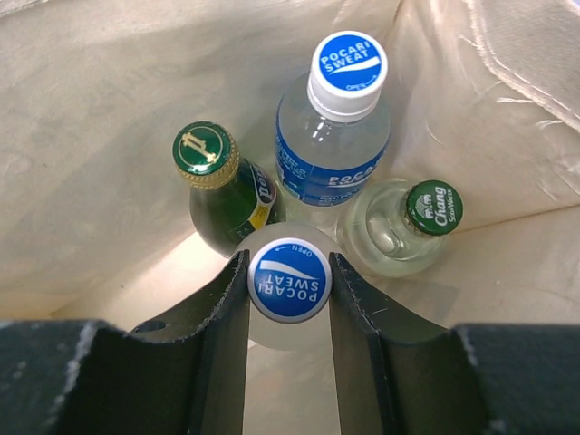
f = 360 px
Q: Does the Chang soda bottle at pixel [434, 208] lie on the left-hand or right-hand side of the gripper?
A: right
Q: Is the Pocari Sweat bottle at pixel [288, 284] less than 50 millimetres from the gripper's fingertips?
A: yes
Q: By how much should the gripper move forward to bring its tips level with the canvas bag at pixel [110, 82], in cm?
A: 5.8 centimetres
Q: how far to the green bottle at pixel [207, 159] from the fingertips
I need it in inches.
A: 2.2 inches
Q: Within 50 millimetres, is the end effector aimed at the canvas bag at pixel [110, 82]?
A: no
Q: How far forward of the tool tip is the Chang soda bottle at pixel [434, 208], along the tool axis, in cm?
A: 2.8 centimetres
